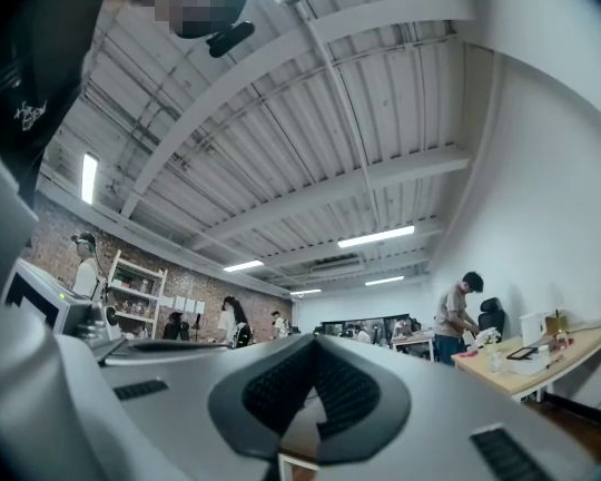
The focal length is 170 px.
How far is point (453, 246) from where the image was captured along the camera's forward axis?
2.58 m

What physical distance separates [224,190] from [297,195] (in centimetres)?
118.6

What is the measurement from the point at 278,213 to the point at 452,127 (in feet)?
8.57

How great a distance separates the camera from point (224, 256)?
4.58 meters

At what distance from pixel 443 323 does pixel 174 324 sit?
12.438 feet

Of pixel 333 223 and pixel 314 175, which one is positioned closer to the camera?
pixel 314 175

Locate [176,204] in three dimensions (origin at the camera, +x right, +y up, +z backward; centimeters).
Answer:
(-233.4, 69.1, -280.0)

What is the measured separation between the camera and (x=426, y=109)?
50.25 inches

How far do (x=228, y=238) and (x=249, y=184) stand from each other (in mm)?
1909

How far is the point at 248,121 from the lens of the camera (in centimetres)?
161.9

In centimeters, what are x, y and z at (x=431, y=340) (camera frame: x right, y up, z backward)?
(246.3, -189.8, -234.2)

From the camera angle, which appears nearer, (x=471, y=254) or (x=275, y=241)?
(x=471, y=254)

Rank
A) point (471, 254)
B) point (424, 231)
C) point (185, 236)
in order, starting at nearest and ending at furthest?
1. point (471, 254)
2. point (424, 231)
3. point (185, 236)

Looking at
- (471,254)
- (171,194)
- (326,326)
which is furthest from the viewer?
(326,326)

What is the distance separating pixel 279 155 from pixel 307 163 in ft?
1.21

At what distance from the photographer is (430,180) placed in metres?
2.12

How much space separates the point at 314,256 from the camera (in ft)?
13.02

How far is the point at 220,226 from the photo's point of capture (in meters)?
3.20

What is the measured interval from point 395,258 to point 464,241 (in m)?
2.47

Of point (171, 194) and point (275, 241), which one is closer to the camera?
point (171, 194)

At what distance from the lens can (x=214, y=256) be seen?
4596 millimetres

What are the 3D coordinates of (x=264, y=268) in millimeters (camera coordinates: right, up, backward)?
(-1094, -847, -4984)

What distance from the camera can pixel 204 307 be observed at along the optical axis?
4.01 meters
